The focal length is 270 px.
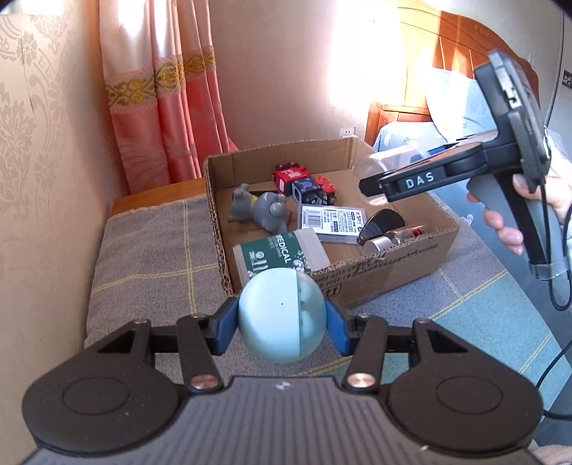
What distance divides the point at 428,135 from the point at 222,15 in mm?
940

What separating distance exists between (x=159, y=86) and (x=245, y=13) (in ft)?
2.170

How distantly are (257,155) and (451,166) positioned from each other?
0.301 metres

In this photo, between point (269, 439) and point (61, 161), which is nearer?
point (269, 439)

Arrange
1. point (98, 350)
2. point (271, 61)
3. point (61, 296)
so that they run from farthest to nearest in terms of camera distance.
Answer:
1. point (271, 61)
2. point (61, 296)
3. point (98, 350)

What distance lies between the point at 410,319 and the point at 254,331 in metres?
0.204

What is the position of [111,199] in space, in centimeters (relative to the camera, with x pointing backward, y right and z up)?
(-42.1, -32.8, 6.4)

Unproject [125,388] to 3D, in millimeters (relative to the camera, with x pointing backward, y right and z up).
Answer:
(-49, -40, -38)

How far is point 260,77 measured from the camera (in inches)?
36.87

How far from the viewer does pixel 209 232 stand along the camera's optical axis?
0.348 metres

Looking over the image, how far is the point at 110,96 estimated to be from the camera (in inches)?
14.57

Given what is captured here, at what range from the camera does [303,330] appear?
0.409 feet

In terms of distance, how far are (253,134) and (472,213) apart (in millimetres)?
893

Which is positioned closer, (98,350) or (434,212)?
(98,350)

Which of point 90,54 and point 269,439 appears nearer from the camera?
point 269,439

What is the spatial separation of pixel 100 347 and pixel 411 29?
1339 mm

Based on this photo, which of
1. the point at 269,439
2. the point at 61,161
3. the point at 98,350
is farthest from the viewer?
the point at 61,161

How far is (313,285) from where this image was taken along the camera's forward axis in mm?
140

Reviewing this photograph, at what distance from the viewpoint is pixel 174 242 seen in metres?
0.330

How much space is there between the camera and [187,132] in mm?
506

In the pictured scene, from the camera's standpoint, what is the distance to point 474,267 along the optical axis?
12.07 inches

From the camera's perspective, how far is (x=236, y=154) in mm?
378

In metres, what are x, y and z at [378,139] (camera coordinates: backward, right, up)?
(-1.064, 0.403, 0.405)
